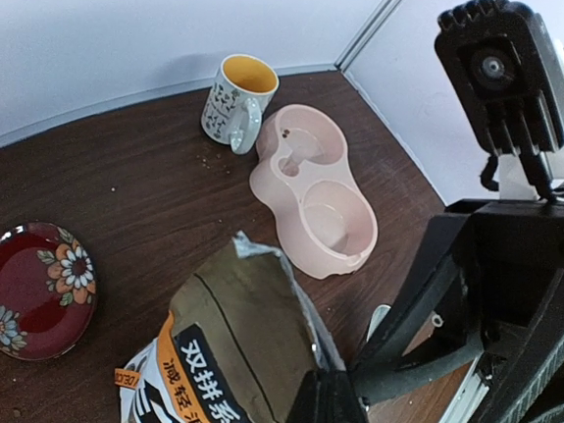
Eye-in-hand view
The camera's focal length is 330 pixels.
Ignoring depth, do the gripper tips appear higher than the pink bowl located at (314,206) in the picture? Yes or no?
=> no
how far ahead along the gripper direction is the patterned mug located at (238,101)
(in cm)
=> 37.9 cm
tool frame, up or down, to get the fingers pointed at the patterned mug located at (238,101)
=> up
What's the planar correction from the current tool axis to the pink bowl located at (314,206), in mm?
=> 19 mm to the left and 118 mm down
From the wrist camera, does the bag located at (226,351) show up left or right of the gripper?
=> left
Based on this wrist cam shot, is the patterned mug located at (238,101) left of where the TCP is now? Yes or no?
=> yes
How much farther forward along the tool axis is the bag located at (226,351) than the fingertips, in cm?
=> 1.1 cm
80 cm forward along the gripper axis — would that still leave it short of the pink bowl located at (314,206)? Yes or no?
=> no
